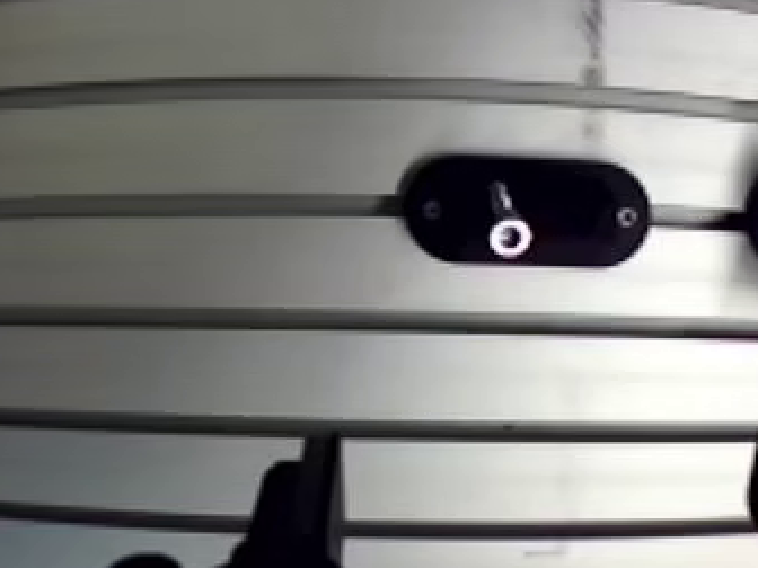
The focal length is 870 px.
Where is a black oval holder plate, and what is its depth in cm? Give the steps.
Position in the image: (576, 199)
Opposite edges: (404, 206), (650, 217)
Apparent size = √((650 - 404)² + (217 - 206)²) = 246 px
Physical size ≈ 10.4 cm
Depth = focal length · physical size / apparent size = 870 · 10.4 / 246 = 36.8 cm
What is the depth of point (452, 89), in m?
0.357
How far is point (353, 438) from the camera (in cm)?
39.1
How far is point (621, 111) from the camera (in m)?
0.353
